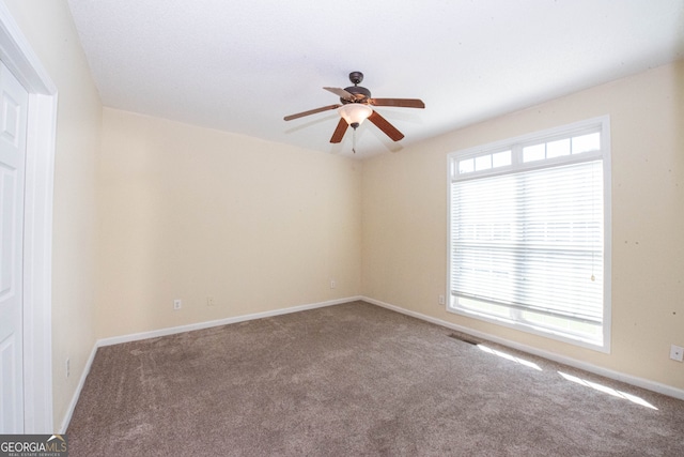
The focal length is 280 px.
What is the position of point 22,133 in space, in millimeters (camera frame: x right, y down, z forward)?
(-1569, -468, 1384)

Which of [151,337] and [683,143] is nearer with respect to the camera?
[683,143]

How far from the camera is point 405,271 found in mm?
4434

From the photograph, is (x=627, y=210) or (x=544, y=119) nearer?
(x=627, y=210)

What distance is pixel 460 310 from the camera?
3678mm

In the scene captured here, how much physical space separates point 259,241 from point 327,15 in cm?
303

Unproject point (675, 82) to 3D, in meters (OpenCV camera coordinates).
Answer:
(2.61, -1.14, 2.20)

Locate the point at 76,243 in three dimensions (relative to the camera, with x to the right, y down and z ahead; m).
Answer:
(-2.00, 0.11, 2.12)

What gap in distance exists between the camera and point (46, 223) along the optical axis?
1.47 m

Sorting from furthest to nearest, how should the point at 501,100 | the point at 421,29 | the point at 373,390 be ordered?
the point at 501,100 → the point at 373,390 → the point at 421,29

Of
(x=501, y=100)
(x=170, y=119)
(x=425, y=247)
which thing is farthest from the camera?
(x=425, y=247)

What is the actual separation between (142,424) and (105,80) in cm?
287

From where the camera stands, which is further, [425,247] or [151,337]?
[425,247]

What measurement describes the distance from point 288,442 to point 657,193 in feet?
11.0

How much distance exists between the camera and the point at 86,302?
2539mm

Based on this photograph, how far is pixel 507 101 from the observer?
9.47ft

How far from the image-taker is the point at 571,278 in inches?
110

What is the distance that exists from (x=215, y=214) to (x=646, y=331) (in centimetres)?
458

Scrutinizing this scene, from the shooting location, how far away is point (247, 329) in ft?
11.9

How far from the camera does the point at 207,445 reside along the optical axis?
1.66m

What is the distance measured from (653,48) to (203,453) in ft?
13.3

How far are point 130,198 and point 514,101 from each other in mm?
4318

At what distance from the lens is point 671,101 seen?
7.27ft
